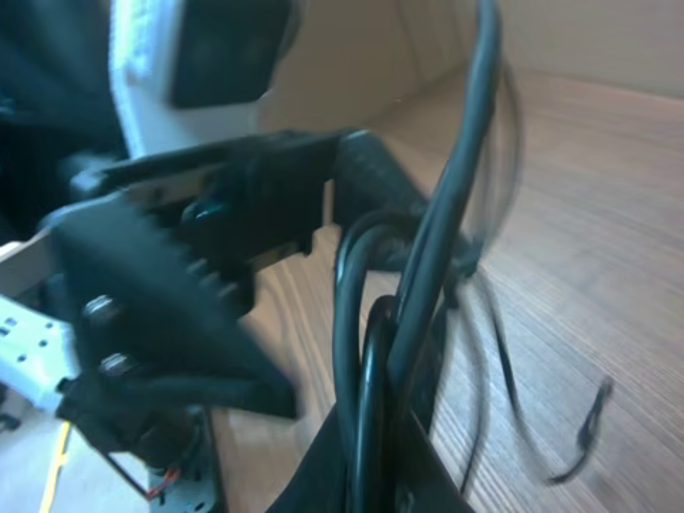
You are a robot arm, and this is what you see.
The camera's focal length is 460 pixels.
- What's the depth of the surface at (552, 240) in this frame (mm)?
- 514 millimetres.
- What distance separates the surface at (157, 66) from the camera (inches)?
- 5.8 inches.
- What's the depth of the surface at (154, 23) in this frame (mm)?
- 142 millimetres.
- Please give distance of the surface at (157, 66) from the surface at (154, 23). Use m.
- 0.012 metres.
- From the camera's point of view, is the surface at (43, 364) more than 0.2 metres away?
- Yes.
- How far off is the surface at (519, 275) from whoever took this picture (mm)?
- 496 millimetres.
